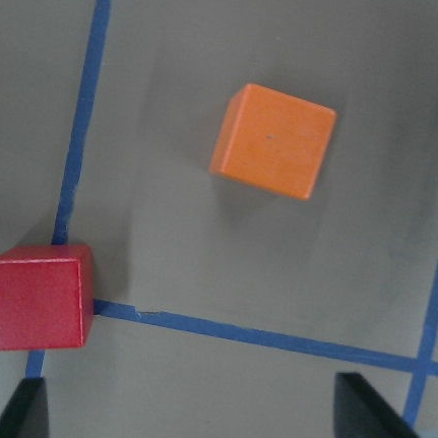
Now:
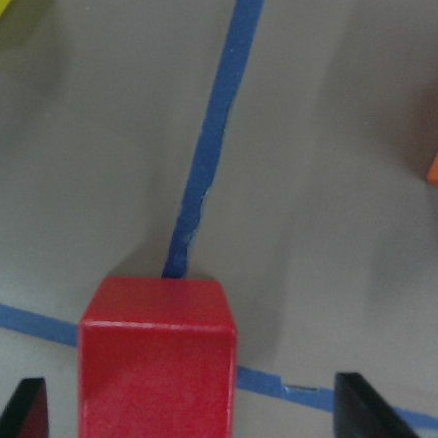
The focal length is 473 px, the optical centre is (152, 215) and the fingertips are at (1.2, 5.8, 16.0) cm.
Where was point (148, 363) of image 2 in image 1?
[31, 285]
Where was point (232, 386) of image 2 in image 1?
[82, 295]
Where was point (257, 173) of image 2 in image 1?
[106, 174]
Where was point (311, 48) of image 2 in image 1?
[130, 96]
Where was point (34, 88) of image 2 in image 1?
out of view
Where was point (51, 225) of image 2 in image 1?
out of view
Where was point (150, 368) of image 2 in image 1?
[32, 288]
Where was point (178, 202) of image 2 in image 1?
[58, 195]
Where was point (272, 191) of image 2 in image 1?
[117, 185]
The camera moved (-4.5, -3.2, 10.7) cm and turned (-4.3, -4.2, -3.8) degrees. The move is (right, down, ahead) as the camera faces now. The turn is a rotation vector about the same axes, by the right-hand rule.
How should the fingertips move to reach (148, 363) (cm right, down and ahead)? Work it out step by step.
Match in image 1: (31, 285)
Lens distortion: small
Without the rotation = (31, 285) rotated by (4.3, 4.2, 3.8) degrees = (65, 241)
Parallax in y = 241 - 363 = -122 px
Pixels from centre = 241 - 215 = 26 px
Depth = (focal length × move down - pixels from centre × move ahead) / parallax = (473 × (-3.2) - 26 × 10.7) / (-122) = (-1513.6 - 278.2) / (-122) = -1791.8 / (-122) = 14.7 cm
Right of the camera = (x - centre x) × depth / focal length = (148 - 152) × 14.7 / 473 = -0.1 cm
Down from the camera = (y - centre y) × depth / focal length = (363 - 215) × 14.7 / 473 = 4.6 cm
Offset = (right, down, depth) - fingertips = (-0.1, 4.6, 14.7) - (1.2, 5.8, 16.0) = (-1.3, -1.2, -1.3) cm
Between the fingers? maybe
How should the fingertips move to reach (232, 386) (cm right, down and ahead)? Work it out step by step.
Match in image 1: (82, 295)
Lens distortion: small
Without the rotation = (82, 295) rotated by (4.3, 4.2, 3.8) degrees = (114, 255)
Parallax in y = 255 - 386 = -131 px
Pixels from centre = 255 - 215 = 40 px
Depth = (focal length × move down - pixels from centre × move ahead) / parallax = (473 × (-3.2) - 40 × 10.7) / (-131) = (-1513.6 - 428) / (-131) = -1941.6 / (-131) = 14.8 cm
Right of the camera = (x - centre x) × depth / focal length = (232 - 152) × 14.8 / 473 = 2.5 cm
Down from the camera = (y - centre y) × depth / focal length = (386 - 215) × 14.8 / 473 = 5.4 cm
Offset = (right, down, depth) - fingertips = (2.5, 5.4, 14.8) - (1.2, 5.8, 16.0) = (1.3, -0.4, -1.2) cm
Between the fingers? yes
